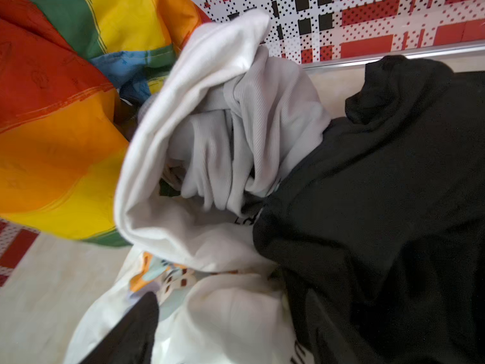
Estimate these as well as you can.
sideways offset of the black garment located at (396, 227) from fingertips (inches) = 2.9 to the right
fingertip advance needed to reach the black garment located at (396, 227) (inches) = 0.6
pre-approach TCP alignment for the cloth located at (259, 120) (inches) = 0.7 to the right; 2.3 up
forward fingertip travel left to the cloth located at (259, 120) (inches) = 3.0
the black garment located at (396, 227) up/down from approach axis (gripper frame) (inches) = 1.1 up
